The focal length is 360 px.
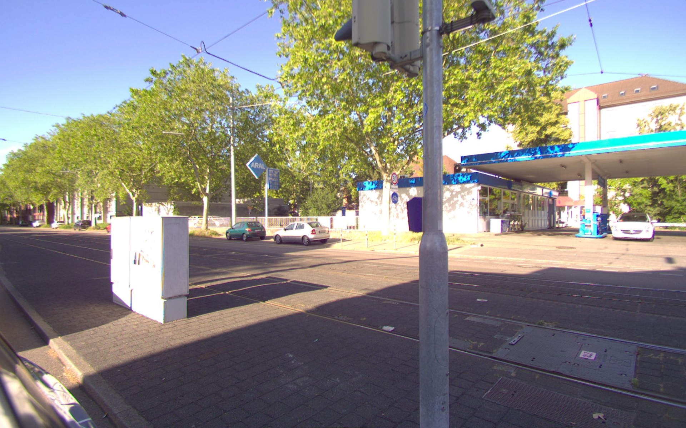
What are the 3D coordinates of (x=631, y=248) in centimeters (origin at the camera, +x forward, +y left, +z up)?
(1525, -1255, -148)

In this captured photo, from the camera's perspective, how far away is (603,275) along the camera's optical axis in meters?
8.64

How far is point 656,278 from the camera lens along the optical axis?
8.18 m

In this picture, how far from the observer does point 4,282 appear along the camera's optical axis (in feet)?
27.7

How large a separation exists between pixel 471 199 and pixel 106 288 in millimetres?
20714

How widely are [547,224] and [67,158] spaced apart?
2406 inches

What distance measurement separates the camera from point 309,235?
20.9m

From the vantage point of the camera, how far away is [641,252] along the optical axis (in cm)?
1400

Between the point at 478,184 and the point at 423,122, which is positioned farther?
the point at 478,184

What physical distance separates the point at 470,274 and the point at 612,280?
287 centimetres

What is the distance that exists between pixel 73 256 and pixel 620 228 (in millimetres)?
25950

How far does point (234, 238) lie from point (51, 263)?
15.0 meters

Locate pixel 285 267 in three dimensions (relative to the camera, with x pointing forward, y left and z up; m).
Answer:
(10.10, 1.49, -1.51)

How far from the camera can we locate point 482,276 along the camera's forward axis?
825cm

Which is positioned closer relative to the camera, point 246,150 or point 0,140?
point 0,140

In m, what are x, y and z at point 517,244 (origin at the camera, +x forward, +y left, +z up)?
(17.68, -8.92, -1.54)

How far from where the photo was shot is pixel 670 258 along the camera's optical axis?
12152mm

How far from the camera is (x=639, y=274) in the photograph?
29.8ft

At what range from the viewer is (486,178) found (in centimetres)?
2383

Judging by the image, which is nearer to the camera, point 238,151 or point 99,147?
point 238,151

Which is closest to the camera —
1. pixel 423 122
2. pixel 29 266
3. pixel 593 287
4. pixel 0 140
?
pixel 423 122

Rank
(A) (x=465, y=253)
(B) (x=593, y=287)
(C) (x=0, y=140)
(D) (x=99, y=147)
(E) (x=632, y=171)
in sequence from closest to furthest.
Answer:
1. (B) (x=593, y=287)
2. (A) (x=465, y=253)
3. (C) (x=0, y=140)
4. (E) (x=632, y=171)
5. (D) (x=99, y=147)

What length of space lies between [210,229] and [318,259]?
27856 millimetres
